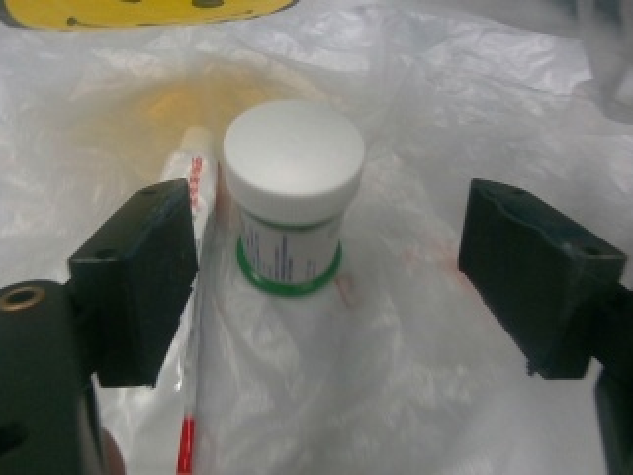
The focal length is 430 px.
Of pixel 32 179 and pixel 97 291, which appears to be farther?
pixel 32 179

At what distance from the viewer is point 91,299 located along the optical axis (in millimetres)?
67

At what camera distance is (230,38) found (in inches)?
9.13

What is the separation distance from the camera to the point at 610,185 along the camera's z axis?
0.636 feet

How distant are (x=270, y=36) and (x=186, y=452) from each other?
21.0 cm

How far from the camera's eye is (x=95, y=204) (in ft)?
0.529

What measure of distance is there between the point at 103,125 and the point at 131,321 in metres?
0.149

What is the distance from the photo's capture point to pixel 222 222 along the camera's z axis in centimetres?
16.1

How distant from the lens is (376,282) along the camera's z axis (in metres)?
0.155

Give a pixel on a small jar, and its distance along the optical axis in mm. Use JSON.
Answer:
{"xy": [291, 198], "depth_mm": 111}

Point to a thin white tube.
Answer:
(196, 189)

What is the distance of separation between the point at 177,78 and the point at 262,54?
0.156 feet

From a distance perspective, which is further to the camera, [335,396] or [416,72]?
[416,72]

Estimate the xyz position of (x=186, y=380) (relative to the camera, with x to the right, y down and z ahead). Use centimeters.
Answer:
(-3.8, 4.2, 12.6)

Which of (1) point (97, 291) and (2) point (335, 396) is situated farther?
(2) point (335, 396)

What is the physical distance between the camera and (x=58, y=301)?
6.5cm

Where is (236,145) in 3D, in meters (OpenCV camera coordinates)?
(-0.022, -0.025, 0.117)

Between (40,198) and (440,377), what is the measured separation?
0.517ft

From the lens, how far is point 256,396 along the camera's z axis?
0.127 meters
